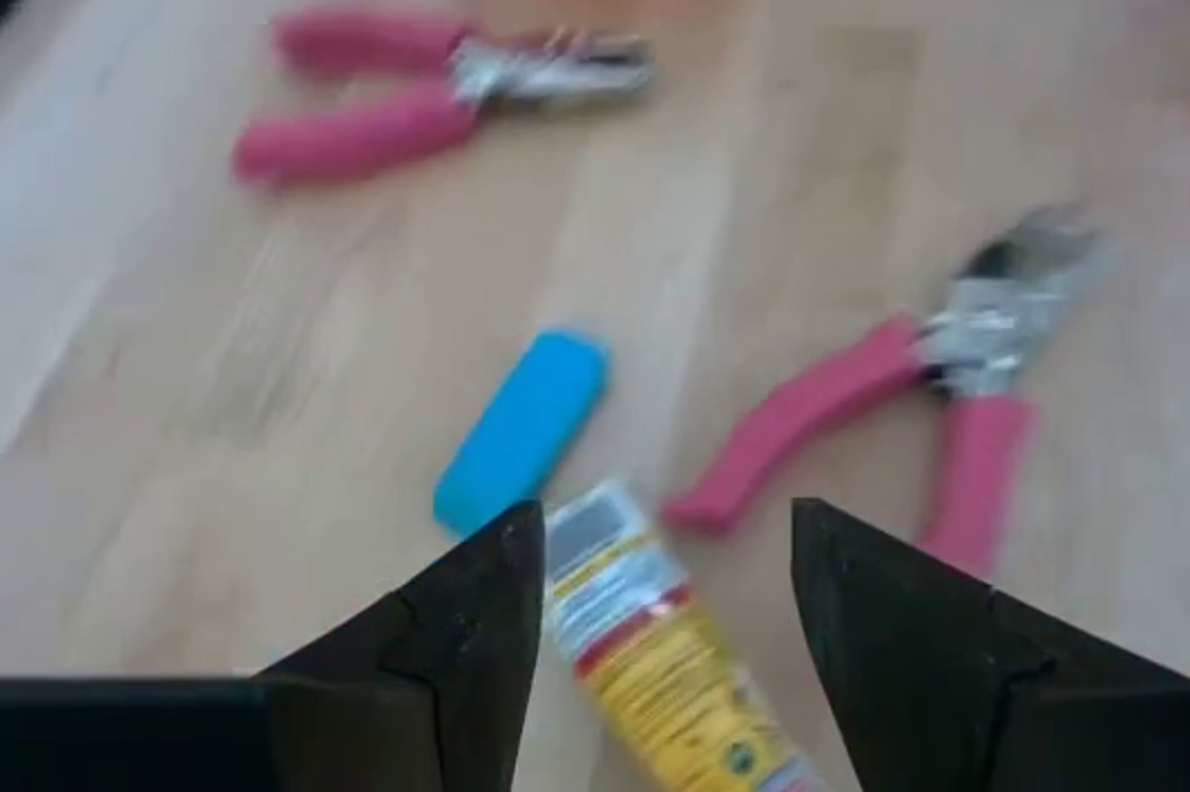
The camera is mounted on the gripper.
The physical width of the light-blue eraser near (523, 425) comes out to 2.2 centimetres.
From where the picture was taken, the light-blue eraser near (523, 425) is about 17.5 centimetres away.
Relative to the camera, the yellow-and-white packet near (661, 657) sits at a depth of 14.1 centimetres.
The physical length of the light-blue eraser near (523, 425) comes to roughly 5.8 centimetres.
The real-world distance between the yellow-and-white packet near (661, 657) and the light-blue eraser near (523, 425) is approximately 6.3 centimetres.
